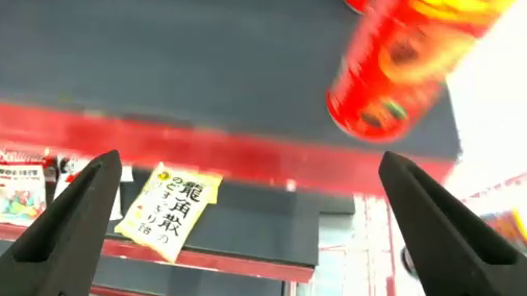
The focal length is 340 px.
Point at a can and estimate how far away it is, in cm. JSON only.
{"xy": [424, 23], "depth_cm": 16.9}
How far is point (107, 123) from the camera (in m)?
0.259
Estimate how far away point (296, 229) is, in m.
0.651
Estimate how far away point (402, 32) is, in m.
0.179
